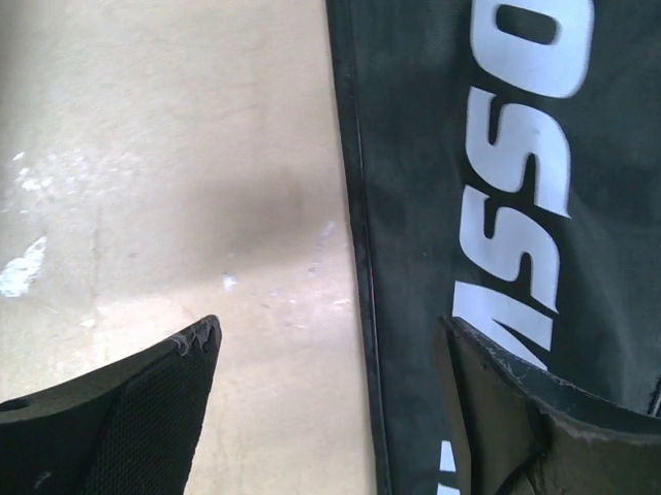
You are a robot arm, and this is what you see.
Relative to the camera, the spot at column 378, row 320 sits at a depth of 235mm.
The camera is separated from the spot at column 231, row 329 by 219mm.
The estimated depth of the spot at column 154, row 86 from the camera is 191mm.
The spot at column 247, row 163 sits 205mm from the camera.
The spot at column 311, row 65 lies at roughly 202mm from the camera.
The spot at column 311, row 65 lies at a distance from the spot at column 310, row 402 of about 169mm.
